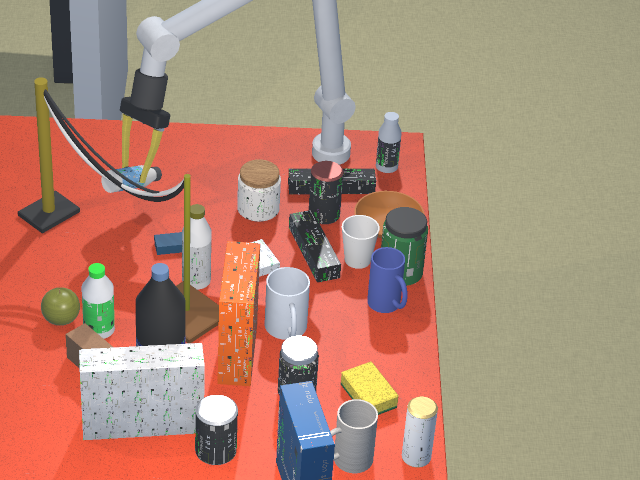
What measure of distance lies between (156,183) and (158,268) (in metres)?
0.688

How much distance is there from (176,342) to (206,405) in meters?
0.126

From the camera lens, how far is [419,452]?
3.152 meters

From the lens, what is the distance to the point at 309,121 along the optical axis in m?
5.007

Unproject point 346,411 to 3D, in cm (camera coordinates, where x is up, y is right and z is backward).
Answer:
(-30.3, 4.7, -315.2)

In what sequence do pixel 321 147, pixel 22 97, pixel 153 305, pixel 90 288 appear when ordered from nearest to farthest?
pixel 153 305 < pixel 90 288 < pixel 321 147 < pixel 22 97

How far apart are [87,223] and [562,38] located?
2.197 metres

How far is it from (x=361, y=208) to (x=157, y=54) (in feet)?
1.763

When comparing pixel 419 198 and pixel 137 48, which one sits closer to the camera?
pixel 419 198

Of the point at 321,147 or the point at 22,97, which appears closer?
the point at 321,147

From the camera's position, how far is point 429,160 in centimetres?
490.2

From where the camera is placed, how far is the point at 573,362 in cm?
433.1

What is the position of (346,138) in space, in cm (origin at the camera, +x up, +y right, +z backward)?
(21.8, 5.7, -384.1)

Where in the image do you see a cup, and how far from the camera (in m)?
[359,240], 3.515 m

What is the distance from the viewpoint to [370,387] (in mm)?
3282

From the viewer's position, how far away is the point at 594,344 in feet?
14.379

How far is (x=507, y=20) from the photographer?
544.3 centimetres

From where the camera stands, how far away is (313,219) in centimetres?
362.7
